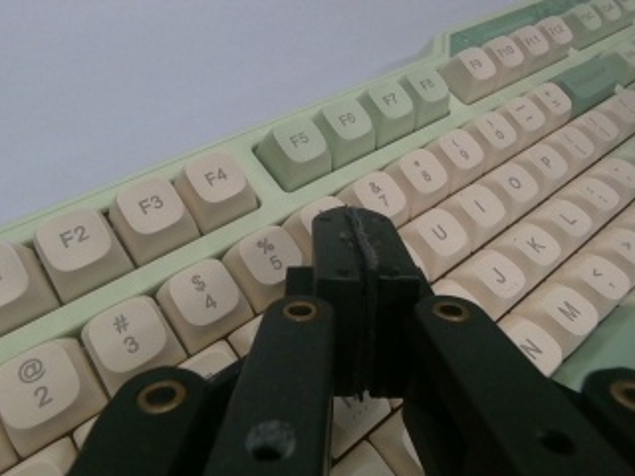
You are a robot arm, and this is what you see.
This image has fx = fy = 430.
Prompt: Find the distance between the spot at <604, 250> and the camera. Measure in inches.
Response: 5.3

Prompt: How far does the spot at <96, 74> lie from the point of view of this shot in inches?
Response: 7.3

Prompt: Is the spot at <239, 219> more in the foreground than the spot at <376, 250>?
Response: No.

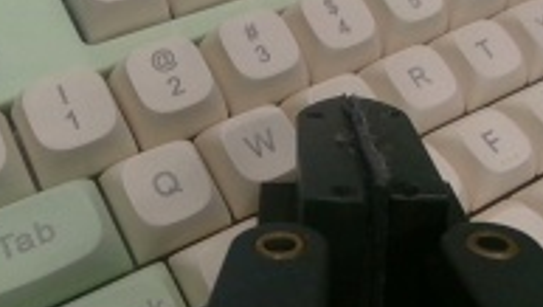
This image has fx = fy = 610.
Prompt: Find the distance between the spot at <195, 147> and the camera. Measure in inches.
Response: 4.3

Prompt: How far does the spot at <426, 35> lie from the point of view of this shot in inches?
Response: 5.2

Prompt: Is the spot at <23, 190> more in the foreground than the spot at <330, 223>?
Response: No.

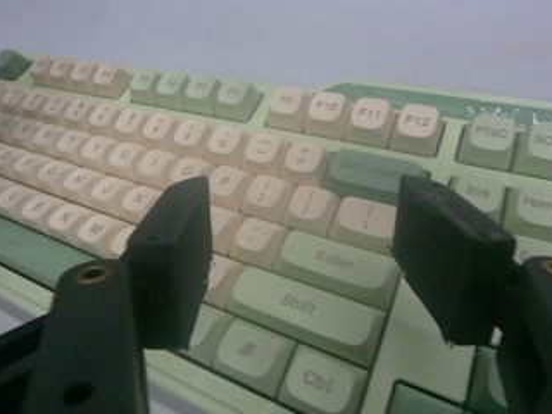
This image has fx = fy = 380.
Prompt: Find the distance between the spot at <235, 111> and the camera. Measure in inches.
Response: 7.0

Prompt: How far does the spot at <532, 159> lie from the point of view of this shot in inches?
Response: 5.1

Prompt: Is the spot at <421, 382> more in the foreground than the spot at <361, 144>?
Response: Yes.

